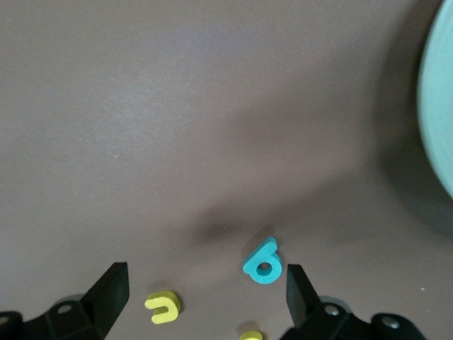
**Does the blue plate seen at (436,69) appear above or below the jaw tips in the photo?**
Above.

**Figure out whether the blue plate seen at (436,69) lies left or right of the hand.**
Right.

